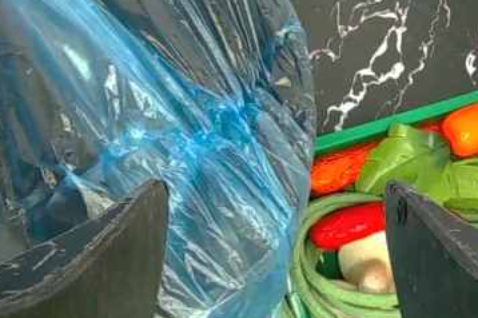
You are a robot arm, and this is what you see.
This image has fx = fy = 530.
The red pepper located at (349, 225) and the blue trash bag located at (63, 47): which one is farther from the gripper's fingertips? red pepper
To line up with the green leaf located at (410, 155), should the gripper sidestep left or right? right
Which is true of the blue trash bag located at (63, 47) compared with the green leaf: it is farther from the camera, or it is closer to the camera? closer
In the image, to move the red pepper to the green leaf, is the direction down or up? up
